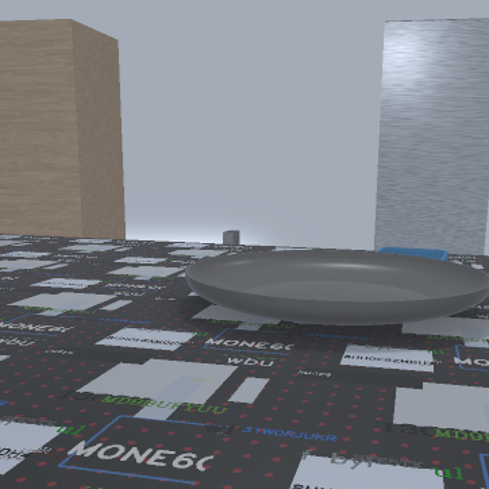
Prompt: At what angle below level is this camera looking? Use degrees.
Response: 7

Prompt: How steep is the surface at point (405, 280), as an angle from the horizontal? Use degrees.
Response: 19

